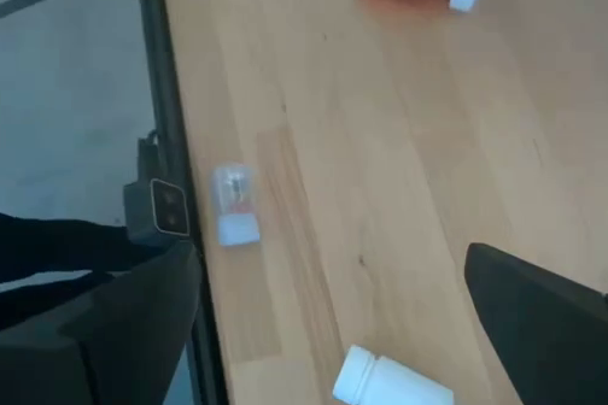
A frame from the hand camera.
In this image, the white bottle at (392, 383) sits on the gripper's right.
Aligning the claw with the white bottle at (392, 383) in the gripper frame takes 1.8 inches to the right and 5.7 inches down.
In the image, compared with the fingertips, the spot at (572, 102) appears higher.
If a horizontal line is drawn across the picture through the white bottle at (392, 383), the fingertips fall above it.
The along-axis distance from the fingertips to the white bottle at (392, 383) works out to 3.6 inches.
